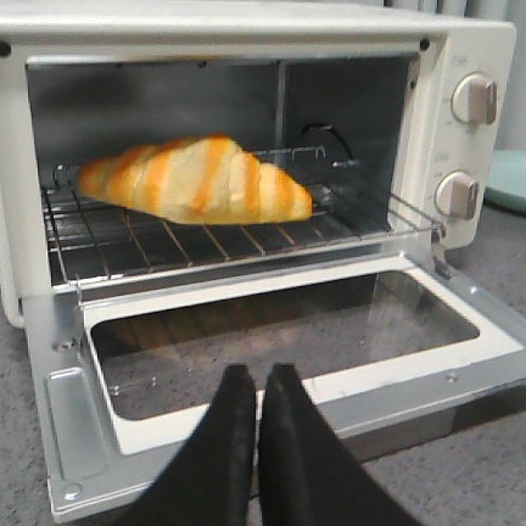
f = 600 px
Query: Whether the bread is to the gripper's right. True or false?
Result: False.
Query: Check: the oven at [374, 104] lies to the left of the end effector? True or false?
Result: False.
